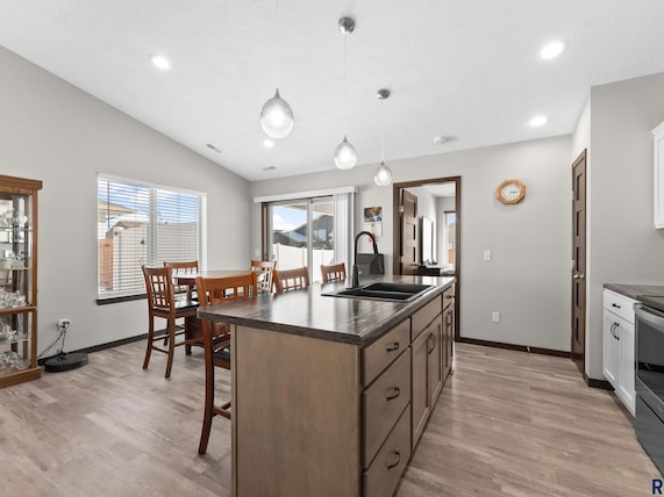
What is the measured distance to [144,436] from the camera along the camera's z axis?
80.9 inches

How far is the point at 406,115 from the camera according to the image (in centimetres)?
337

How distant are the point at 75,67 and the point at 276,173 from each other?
2809 millimetres

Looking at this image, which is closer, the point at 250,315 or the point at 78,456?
the point at 250,315

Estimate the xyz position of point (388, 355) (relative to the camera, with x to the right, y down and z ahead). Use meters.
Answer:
(0.25, 0.47, 1.39)

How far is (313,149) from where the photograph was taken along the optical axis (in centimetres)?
439

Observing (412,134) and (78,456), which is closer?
(78,456)

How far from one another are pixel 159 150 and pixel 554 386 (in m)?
5.30

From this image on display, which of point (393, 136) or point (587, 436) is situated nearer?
point (587, 436)

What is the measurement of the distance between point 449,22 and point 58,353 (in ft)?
15.6

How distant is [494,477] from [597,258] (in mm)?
2067

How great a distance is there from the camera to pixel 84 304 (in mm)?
3671

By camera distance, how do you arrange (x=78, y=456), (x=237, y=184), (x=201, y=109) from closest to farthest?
1. (x=78, y=456)
2. (x=201, y=109)
3. (x=237, y=184)

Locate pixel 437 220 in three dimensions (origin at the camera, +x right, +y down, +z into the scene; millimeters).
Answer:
(2693, -725, 8106)

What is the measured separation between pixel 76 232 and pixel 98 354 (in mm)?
1416

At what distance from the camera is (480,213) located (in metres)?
3.93

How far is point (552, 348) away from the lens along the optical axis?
3543 mm

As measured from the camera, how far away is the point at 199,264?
5000 millimetres

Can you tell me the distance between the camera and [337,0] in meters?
2.07

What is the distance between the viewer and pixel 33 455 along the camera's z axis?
1866 millimetres

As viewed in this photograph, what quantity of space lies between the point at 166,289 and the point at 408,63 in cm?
295

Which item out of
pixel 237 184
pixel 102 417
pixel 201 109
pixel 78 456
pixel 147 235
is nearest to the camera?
pixel 78 456

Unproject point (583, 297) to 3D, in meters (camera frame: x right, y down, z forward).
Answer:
(2.35, 0.46, 2.99)
